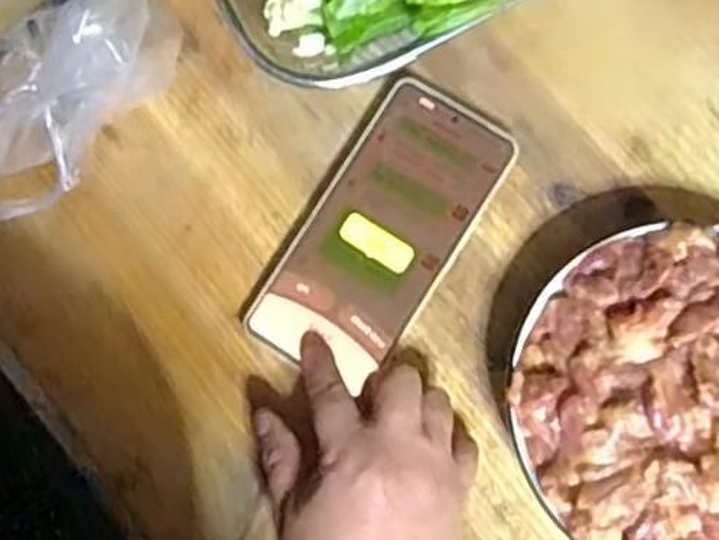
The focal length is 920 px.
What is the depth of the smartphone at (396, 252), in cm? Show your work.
Edges: (461, 101), (290, 366)
Actual size across the line of sight ≈ 16.9 cm
Apparent size = √((461 - 290)² + (366 - 101)²) = 315 px
Depth = focal length · actual size / apparent size = 920 · 16.9 / 315 = 49.4 cm
